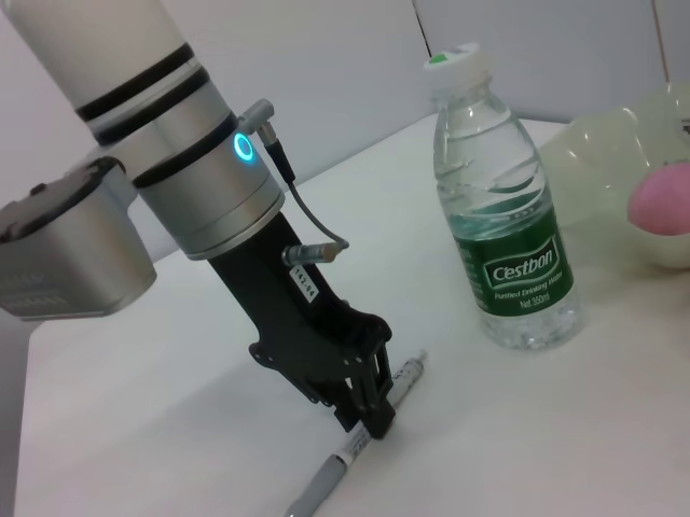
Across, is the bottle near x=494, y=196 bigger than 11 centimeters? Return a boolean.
False

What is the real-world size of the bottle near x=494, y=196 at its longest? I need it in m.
Best guess, 0.176 meters.

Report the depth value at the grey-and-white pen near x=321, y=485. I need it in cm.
35.6 centimeters, roughly.

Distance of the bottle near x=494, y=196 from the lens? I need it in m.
I'd estimate 0.344 meters.

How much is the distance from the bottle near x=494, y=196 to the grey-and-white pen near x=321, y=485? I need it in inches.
About 7.1 inches.

